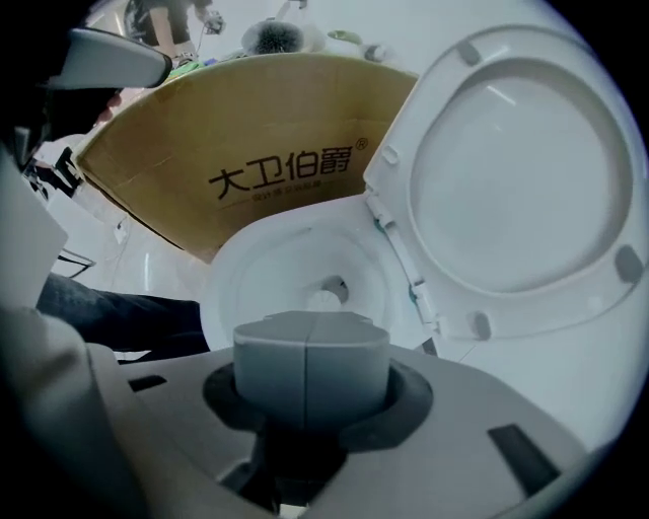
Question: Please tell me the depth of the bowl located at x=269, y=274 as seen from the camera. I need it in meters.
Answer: About 0.370 m.

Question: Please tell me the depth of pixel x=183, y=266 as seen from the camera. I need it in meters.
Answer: About 0.611 m.

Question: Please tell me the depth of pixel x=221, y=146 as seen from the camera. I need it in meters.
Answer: About 0.209 m.

